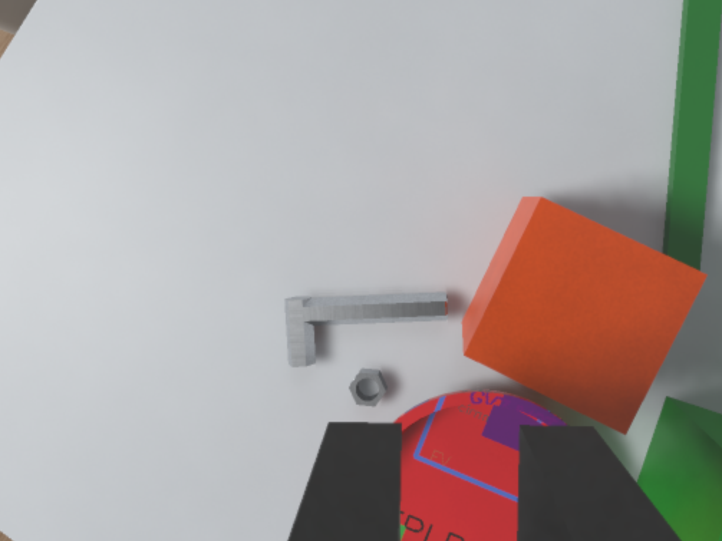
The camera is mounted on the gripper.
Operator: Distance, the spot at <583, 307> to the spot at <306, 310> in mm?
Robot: 80 millimeters
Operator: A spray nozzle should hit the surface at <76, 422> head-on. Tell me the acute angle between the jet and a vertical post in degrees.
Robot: 0°
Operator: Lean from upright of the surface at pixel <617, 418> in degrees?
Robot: 90°
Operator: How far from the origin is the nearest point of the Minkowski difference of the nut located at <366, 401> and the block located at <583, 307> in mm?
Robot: 29 millimeters
